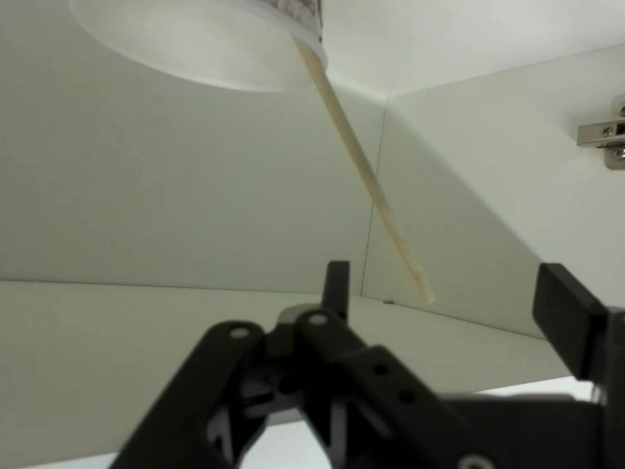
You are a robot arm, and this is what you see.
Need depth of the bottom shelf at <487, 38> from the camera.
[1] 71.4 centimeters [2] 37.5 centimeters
2
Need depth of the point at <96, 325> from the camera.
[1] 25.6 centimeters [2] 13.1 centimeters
1
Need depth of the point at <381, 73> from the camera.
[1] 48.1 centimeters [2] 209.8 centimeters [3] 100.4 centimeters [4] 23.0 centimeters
1
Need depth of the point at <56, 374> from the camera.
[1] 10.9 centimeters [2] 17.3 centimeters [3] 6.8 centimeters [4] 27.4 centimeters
2
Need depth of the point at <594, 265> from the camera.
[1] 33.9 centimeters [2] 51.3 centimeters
1
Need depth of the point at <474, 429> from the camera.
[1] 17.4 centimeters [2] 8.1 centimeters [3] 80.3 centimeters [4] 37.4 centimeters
2
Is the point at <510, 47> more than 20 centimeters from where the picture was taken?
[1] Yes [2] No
1
